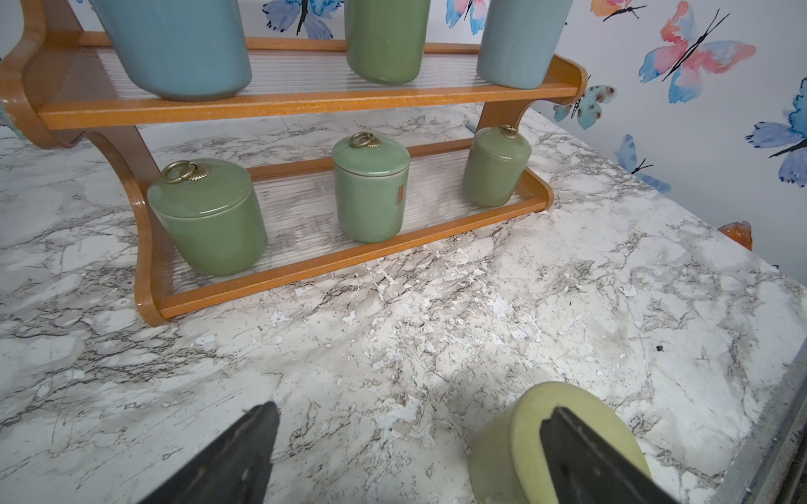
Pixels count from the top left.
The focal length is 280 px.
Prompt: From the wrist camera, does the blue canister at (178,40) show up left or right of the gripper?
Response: Left.

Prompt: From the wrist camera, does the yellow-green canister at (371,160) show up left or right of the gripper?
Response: Left.

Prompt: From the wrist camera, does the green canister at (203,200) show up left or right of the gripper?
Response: Left.

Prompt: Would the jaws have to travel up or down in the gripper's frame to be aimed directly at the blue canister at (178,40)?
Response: Up.

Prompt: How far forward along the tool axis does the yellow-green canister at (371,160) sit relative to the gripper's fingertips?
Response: 21.9 centimetres.

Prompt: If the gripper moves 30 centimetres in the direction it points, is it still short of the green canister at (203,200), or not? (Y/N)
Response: N.

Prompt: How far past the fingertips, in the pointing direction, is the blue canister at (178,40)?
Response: 14.0 centimetres.

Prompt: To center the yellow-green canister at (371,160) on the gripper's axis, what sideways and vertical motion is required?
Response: Left: 3.4 centimetres, up: 4.2 centimetres.

